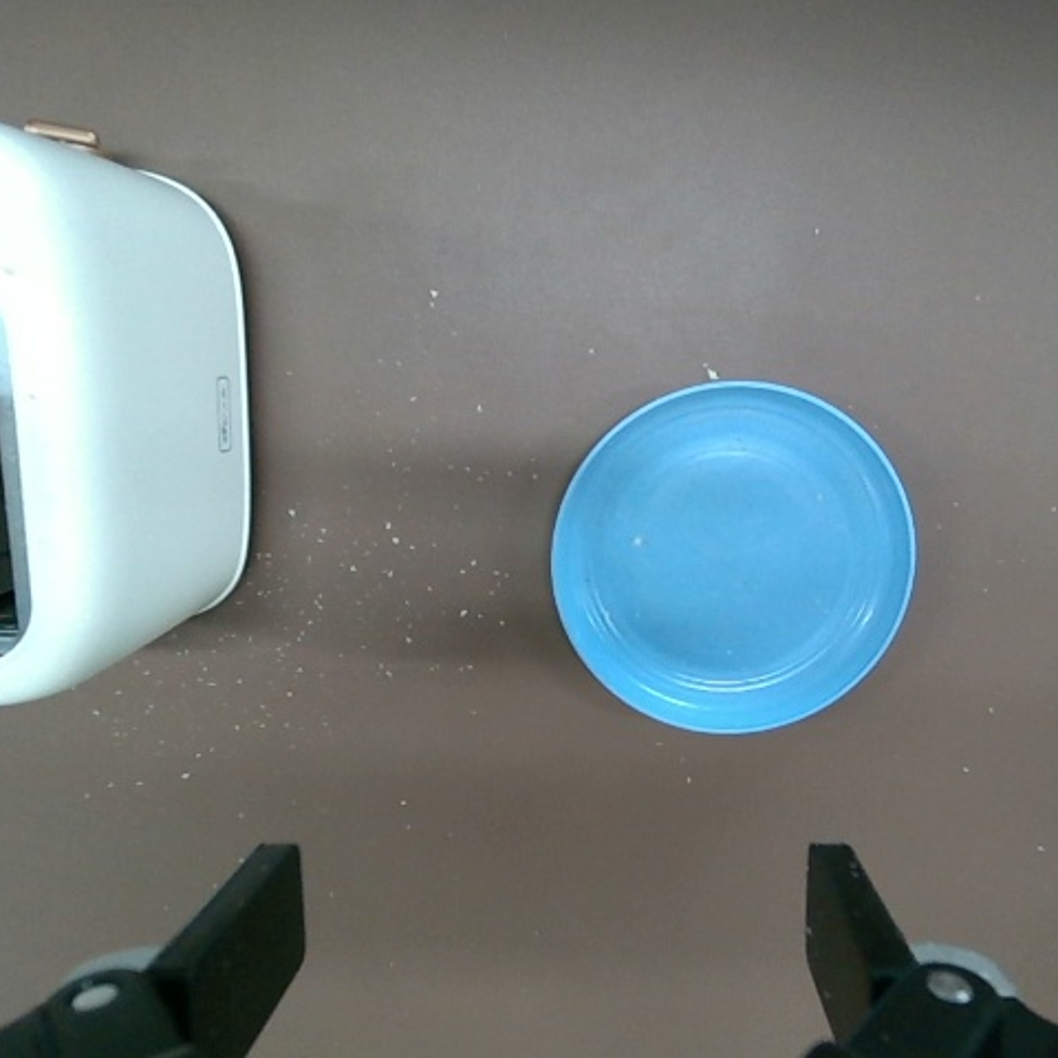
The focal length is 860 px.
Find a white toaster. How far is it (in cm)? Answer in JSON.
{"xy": [65, 408], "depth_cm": 30.7}
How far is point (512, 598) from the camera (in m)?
0.494
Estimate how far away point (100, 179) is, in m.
0.333
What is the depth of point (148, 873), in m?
0.528
